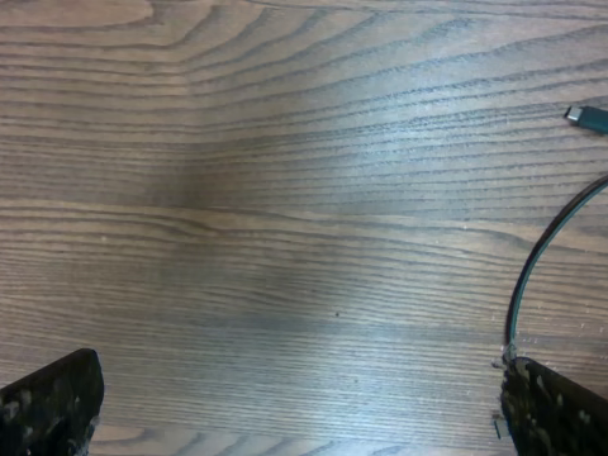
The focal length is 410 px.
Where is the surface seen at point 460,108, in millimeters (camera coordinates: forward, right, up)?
(247, 94, 72)

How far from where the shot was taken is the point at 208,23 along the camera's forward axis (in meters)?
0.244

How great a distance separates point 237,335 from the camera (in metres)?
0.280

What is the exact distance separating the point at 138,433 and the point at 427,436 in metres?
0.208

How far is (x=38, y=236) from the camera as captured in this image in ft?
0.895

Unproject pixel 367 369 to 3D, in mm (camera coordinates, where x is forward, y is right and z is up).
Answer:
(281, 44, -97)

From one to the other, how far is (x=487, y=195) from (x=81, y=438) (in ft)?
0.795

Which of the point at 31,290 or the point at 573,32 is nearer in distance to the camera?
the point at 573,32

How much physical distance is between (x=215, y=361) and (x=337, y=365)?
0.275 feet

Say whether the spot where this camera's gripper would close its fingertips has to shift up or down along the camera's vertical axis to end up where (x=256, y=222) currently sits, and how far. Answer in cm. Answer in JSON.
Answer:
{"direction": "up", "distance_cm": 3.8}

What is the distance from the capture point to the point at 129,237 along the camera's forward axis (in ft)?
0.887

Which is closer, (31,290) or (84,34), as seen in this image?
(84,34)

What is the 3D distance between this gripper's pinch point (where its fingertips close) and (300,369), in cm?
19.8

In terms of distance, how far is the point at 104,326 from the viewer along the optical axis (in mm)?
283

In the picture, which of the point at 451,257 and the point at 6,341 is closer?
the point at 451,257

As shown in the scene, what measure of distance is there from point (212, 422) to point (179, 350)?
0.059 meters

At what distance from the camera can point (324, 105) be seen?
9.83 inches

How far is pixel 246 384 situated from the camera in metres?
0.287

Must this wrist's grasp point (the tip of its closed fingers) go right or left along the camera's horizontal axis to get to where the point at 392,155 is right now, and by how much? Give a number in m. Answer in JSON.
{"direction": "right", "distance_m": 0.054}

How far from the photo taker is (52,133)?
0.853ft

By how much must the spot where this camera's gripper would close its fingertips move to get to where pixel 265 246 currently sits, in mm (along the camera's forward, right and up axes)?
(172, -25, 22)

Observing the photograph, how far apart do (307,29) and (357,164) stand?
8.4 centimetres

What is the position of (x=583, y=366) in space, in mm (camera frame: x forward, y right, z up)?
(274, 189, -94)

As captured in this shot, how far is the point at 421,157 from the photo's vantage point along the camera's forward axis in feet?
0.830

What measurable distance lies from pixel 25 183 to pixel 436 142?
0.263 metres
